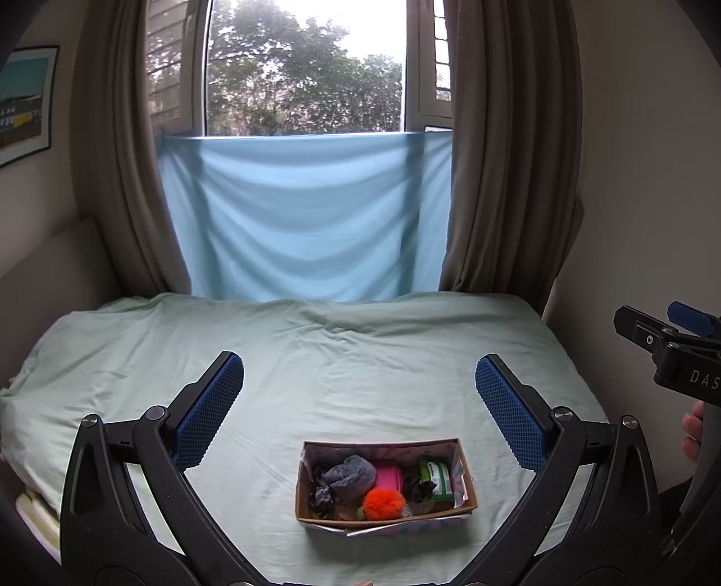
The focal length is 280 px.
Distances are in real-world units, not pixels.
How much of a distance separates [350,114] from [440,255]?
0.67 meters

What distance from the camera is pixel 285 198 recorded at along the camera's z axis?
100.7 centimetres

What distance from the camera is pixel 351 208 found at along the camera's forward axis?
1040mm

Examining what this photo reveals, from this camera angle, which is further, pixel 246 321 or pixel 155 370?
pixel 246 321

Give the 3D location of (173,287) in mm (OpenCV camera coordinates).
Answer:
(-834, 33, 1039)

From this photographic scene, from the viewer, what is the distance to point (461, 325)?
910 mm

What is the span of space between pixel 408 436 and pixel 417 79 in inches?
45.81

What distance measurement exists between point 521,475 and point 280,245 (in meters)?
1.12

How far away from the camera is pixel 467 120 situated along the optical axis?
2.361 feet

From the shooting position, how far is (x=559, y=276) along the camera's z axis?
97.7 centimetres

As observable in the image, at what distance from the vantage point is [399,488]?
432 mm

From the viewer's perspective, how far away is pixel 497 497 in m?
0.41

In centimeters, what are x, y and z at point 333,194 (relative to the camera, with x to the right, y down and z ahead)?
(-10.0, -32.3, 101.3)

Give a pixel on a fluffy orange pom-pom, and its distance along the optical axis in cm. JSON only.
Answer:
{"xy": [385, 504], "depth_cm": 36.5}

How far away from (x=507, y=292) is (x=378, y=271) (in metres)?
0.59

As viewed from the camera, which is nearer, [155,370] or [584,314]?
[155,370]

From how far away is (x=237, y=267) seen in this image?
1.13 metres

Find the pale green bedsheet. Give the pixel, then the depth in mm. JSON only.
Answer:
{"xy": [315, 360], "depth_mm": 803}

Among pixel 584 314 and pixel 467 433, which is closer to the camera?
pixel 467 433
